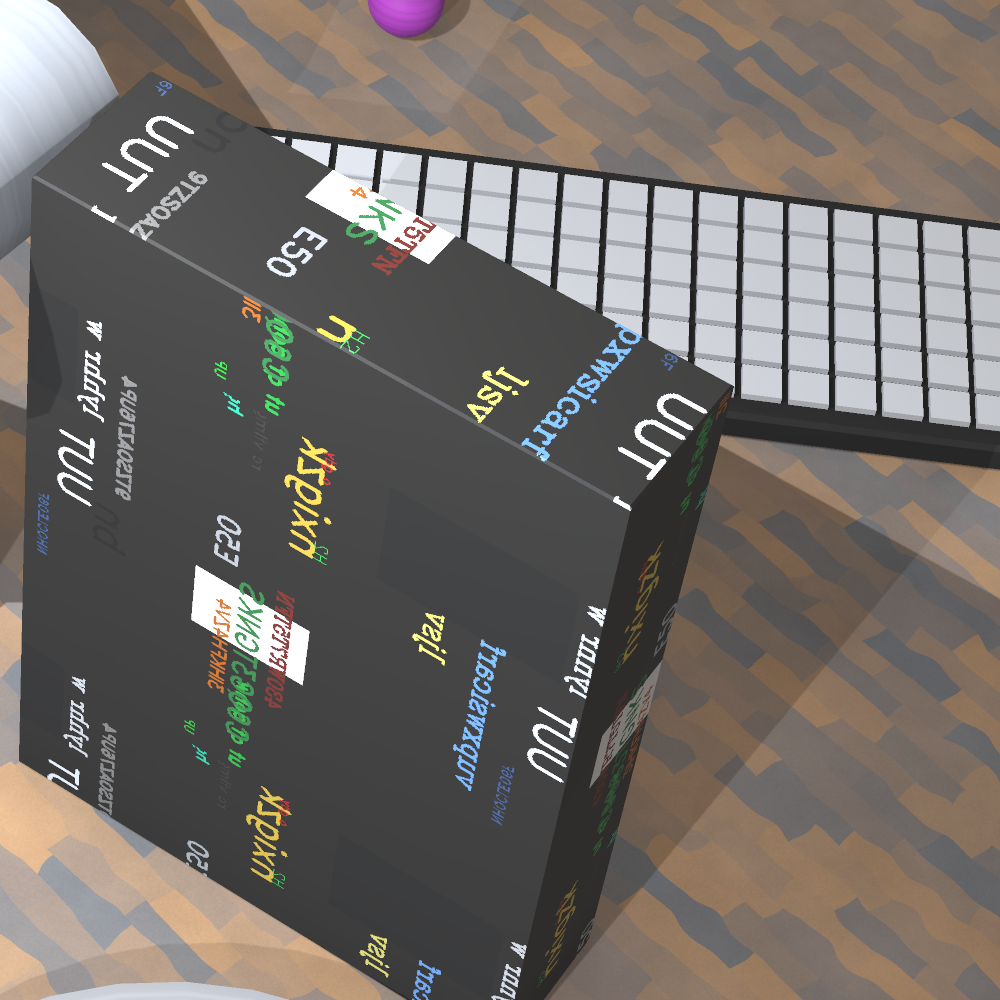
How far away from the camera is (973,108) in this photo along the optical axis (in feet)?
4.843

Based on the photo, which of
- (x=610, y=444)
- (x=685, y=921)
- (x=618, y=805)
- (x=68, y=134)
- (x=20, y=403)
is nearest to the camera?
(x=610, y=444)

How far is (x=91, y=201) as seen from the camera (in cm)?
96.5

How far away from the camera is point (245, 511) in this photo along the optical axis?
40.00 inches

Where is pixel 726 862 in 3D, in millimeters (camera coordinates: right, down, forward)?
(81, 130, 1200)

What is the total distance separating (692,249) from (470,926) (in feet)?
1.260

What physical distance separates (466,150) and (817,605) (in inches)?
10.63

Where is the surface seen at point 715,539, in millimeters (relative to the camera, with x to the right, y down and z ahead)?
(84, 15, 1297)

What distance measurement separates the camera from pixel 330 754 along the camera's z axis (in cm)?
107.5

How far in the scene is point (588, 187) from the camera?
4.560ft

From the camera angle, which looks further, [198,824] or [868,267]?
[868,267]

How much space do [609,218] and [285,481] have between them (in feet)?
1.361

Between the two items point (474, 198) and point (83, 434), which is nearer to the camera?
point (83, 434)

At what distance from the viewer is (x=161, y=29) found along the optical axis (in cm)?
144.5

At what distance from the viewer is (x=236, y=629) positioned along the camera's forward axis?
1.060 m

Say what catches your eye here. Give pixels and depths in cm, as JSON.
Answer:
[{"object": "box", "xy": [342, 548], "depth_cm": 100.0}]

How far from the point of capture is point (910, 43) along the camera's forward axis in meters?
1.499

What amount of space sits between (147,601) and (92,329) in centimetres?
11.4
